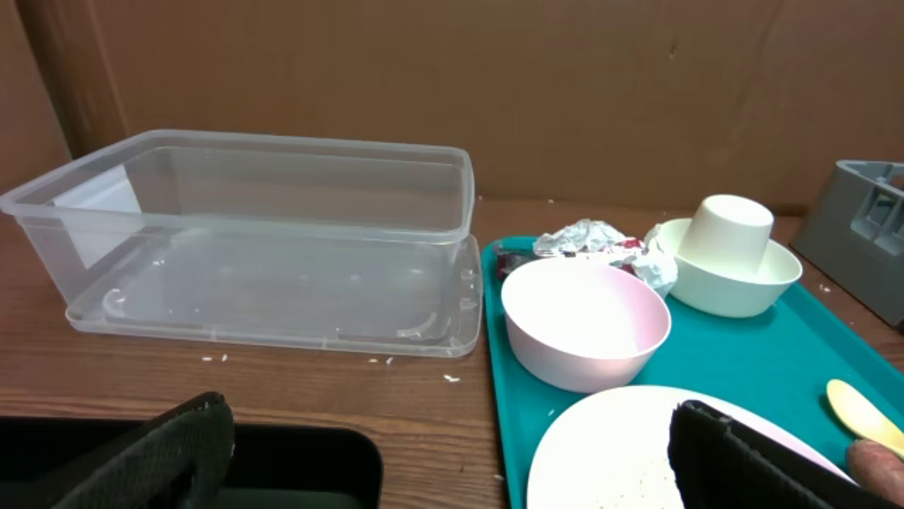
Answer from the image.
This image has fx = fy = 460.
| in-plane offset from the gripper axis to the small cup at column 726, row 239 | Right 23.0 centimetres; down 8.4 centimetres. |
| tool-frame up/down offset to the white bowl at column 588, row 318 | Down 13.8 centimetres. |
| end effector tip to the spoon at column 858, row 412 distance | 35.1 centimetres. |
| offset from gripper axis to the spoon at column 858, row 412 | Right 27.2 centimetres; down 15.6 centimetres. |
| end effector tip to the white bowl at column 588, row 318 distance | 30.1 centimetres. |
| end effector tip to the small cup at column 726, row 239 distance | 37.3 centimetres. |
